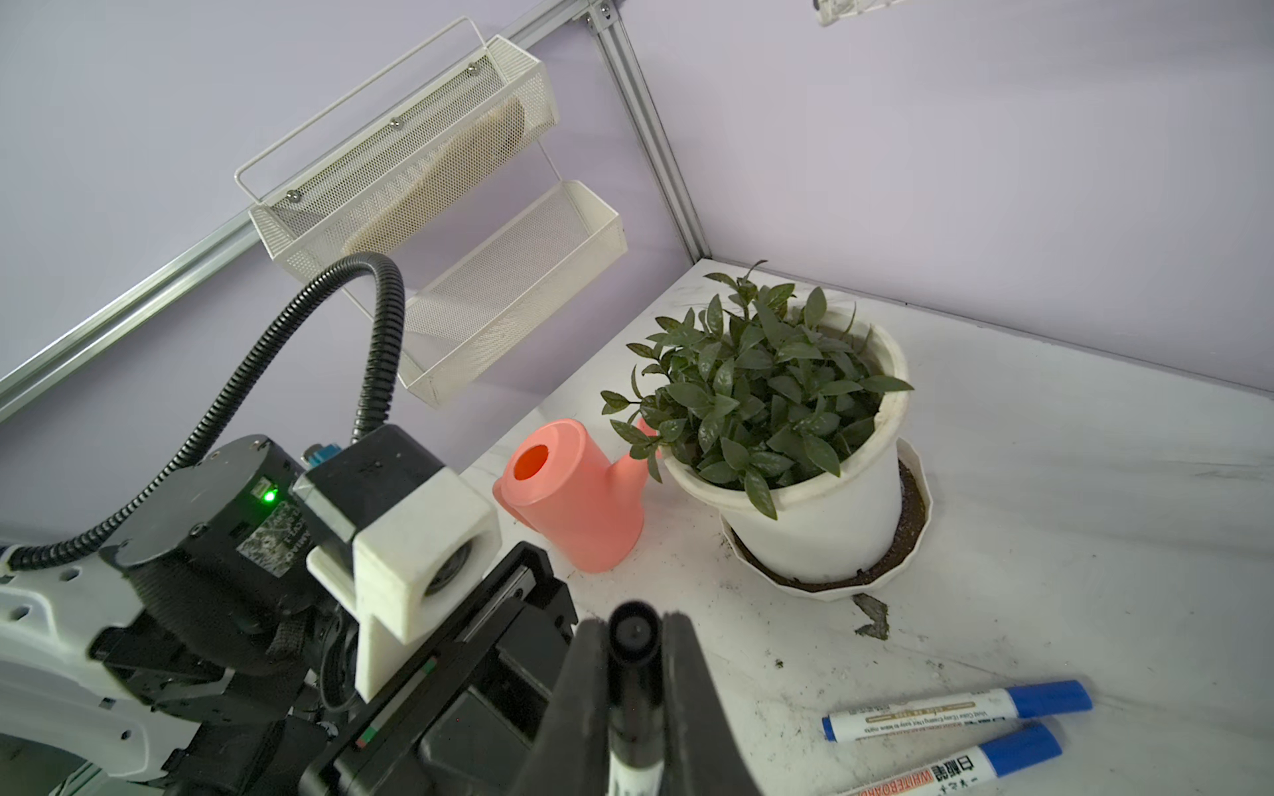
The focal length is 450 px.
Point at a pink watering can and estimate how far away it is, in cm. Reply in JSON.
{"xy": [572, 495], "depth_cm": 39.0}
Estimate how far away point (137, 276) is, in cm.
48.9
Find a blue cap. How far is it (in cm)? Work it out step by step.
Location: (1028, 747)
Endpoints: (990, 762), (1053, 736)
Apparent size = √((1053 − 990)² + (762 − 736)²) = 68 px
True size ≈ 3.4 cm
Distance = focal length × true size ÷ apparent size = 450 × 3.4 ÷ 68 = 22.5 cm
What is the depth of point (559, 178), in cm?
64.7
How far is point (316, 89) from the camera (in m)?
0.50
